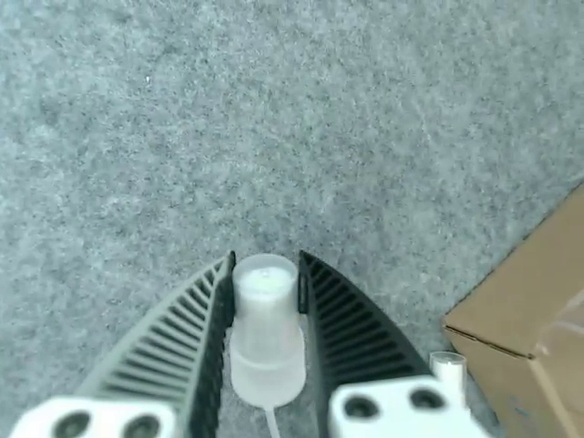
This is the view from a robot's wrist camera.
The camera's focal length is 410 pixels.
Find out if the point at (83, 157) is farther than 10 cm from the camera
yes
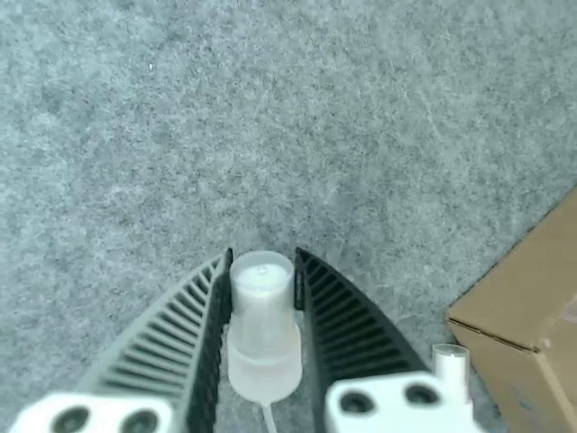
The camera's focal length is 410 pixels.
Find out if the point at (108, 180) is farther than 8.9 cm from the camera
yes
